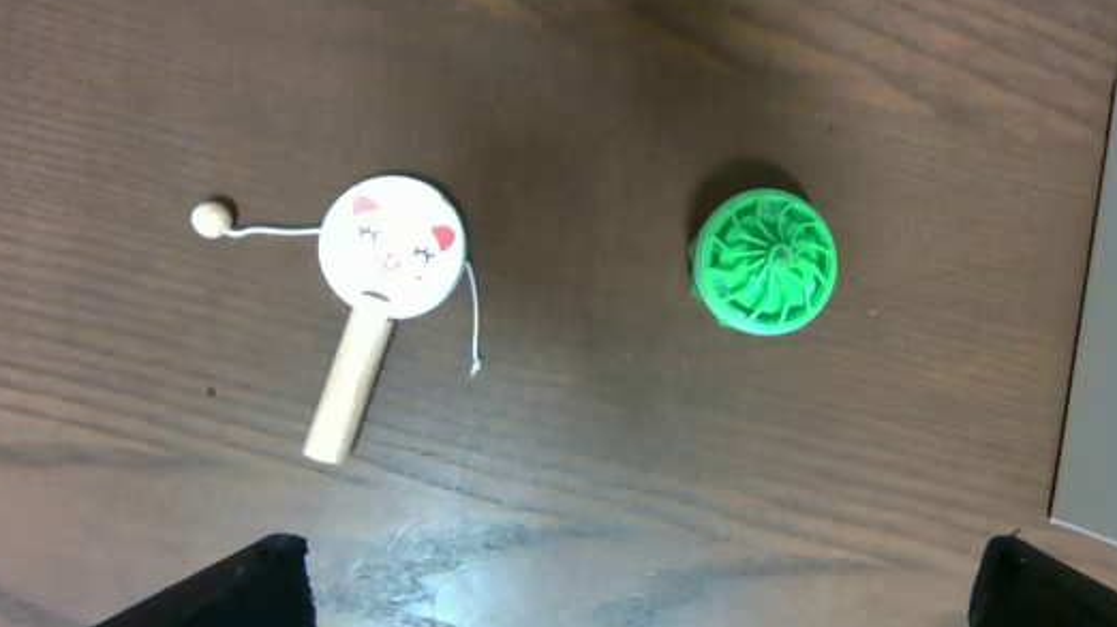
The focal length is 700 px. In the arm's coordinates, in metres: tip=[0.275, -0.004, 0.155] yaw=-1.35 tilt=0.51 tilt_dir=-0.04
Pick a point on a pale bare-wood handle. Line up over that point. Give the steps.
Pale bare-wood handle: at (362, 345)
Where the gripper would land: (564, 435)
Gap right in the image ~ -0.071 m
Gap up in the image ~ 0.032 m
Image right, in the arm's axes = (cos(yaw), sin(yaw)) = (cos(-1.35), sin(-1.35)) = (0.219, -0.976)
Image up, in the arm's axes = (-sin(yaw), cos(yaw)) = (0.976, 0.219)
Move = gap right * image right + gap up * image up = -0.071 * (0.219, -0.976) + 0.032 * (0.976, 0.219) = (0.016, 0.076) m
Target = tip + move = (0.275, -0.004) + (0.016, 0.076) = (0.291, 0.072) m
Length of the move = sqrt(0.016**2 + 0.076**2) = 0.078 m
Lined up already (within 0.02 m)? 0.078 >= 0.02, so no
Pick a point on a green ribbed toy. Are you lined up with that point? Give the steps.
Green ribbed toy: at (762, 251)
Where the gripper would land: (564, 435)
Gap right in the image ~ 0.067 m
Gap up in the image ~ 0.067 m
Image right, in the arm's axes = (cos(yaw), sin(yaw)) = (cos(-1.35), sin(-1.35)) = (0.219, -0.976)
Image up, in the arm's axes = (-sin(yaw), cos(yaw)) = (0.976, 0.219)
Move = gap right * image right + gap up * image up = 0.067 * (0.219, -0.976) + 0.067 * (0.976, 0.219) = (0.080, -0.051) m
Target = tip + move = (0.275, -0.004) + (0.080, -0.051) = (0.355, -0.055) m
Length of the move = sqrt(0.080**2 + (-0.051)**2) = 0.095 m
Lined up (within 0.02 m)? 0.095 >= 0.02, so no
